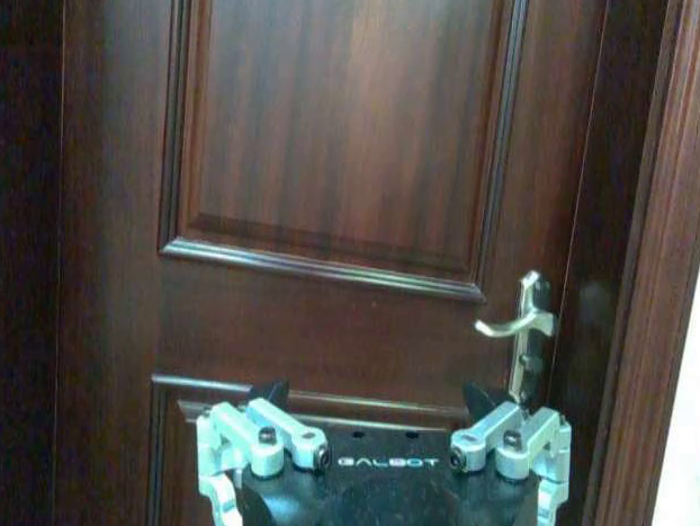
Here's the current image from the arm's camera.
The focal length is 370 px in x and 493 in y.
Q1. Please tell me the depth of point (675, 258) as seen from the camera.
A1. approx. 0.412 metres

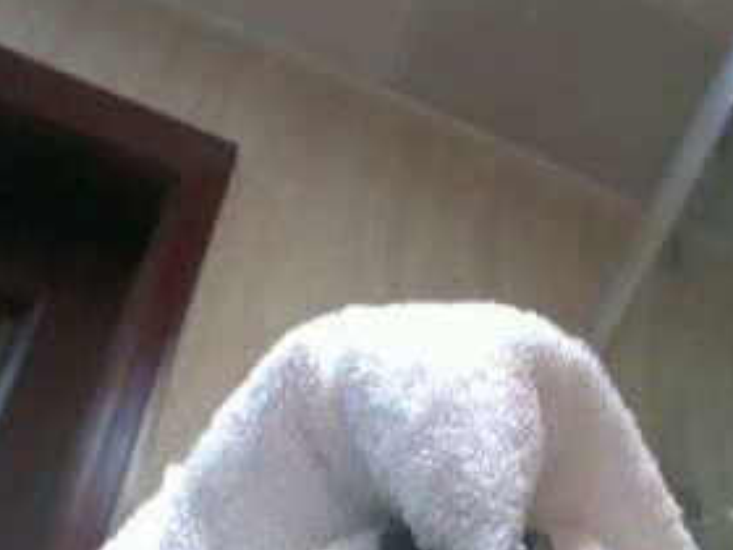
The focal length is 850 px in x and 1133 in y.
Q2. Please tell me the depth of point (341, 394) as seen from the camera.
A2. approx. 0.219 metres

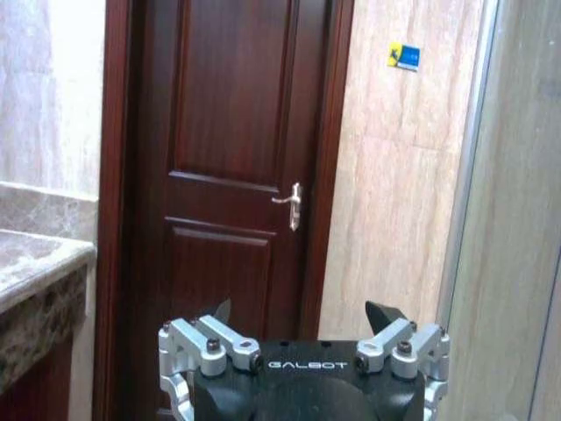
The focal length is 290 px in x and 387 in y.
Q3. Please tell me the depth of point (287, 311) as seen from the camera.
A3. approx. 1.215 metres

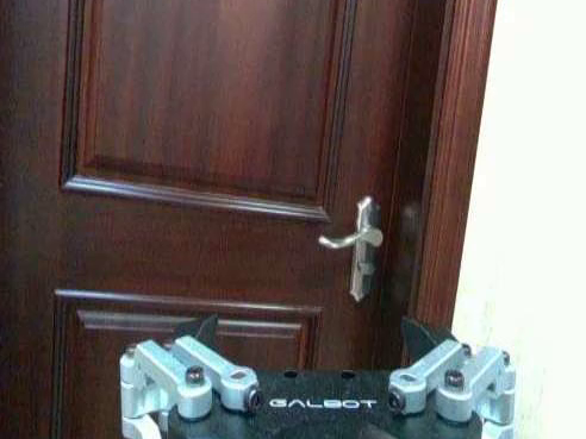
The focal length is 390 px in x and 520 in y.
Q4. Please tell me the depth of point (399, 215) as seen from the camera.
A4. approx. 0.701 metres

